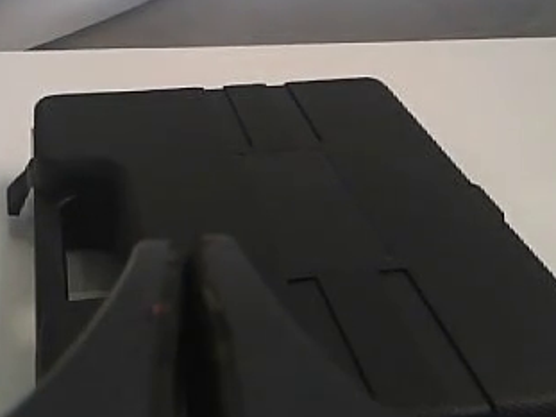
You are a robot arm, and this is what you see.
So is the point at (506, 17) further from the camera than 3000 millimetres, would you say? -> No.
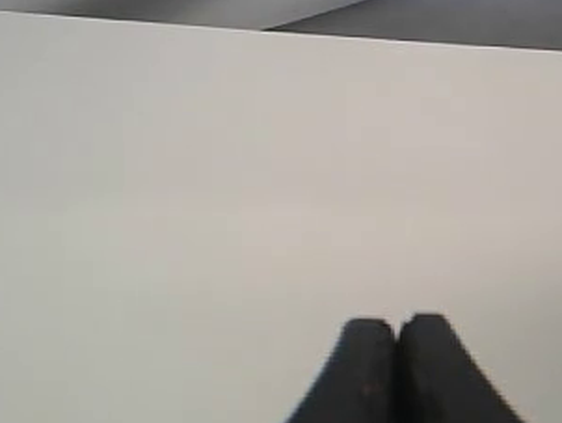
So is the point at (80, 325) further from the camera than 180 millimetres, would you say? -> Yes.
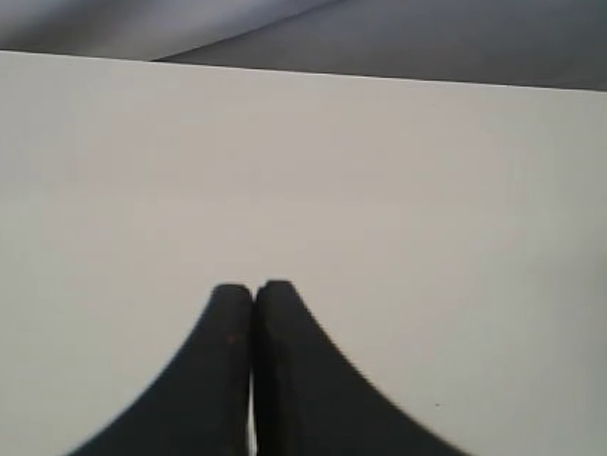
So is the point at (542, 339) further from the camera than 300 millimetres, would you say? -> Yes.
